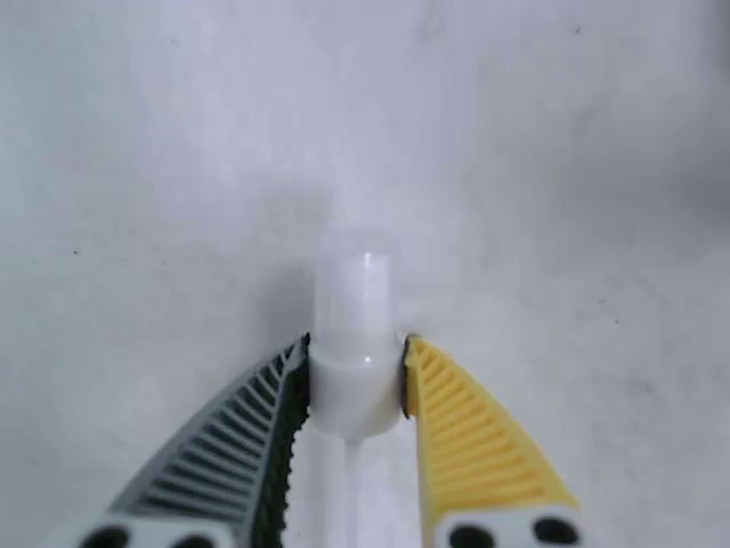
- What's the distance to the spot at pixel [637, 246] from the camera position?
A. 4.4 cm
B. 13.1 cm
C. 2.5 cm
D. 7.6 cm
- B. 13.1 cm
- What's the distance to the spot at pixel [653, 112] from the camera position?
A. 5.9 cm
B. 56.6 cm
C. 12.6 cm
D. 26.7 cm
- C. 12.6 cm
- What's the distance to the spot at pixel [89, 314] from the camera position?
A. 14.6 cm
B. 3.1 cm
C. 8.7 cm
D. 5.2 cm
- A. 14.6 cm
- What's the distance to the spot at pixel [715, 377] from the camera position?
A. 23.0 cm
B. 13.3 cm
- B. 13.3 cm
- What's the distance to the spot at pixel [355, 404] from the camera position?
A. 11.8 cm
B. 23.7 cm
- A. 11.8 cm
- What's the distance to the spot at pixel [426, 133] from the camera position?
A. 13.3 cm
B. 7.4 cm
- A. 13.3 cm
